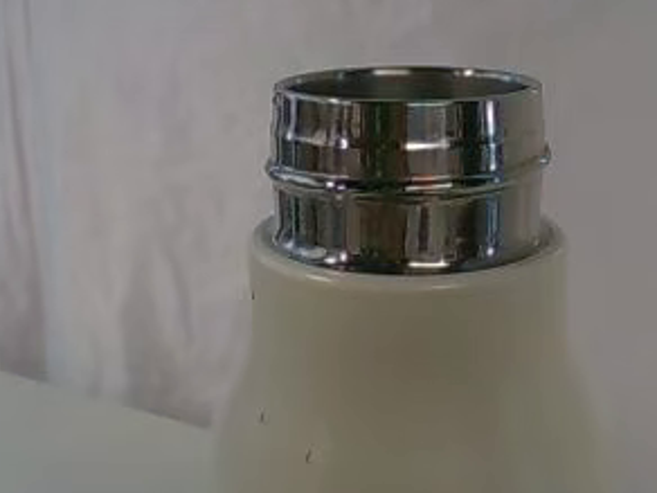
The thermos located at (406, 437) or the point at (579, 163), farther from camera? Reply in plain English.
Answer:
The point at (579, 163) is further.
Is the point at (653, 48) nearer than 20 centimeters to the camera or not?
Answer:
No.
what depth is the point at (541, 1) at
No need to be exact. Reply in plain English.
Answer:
I'd estimate 46 centimeters.
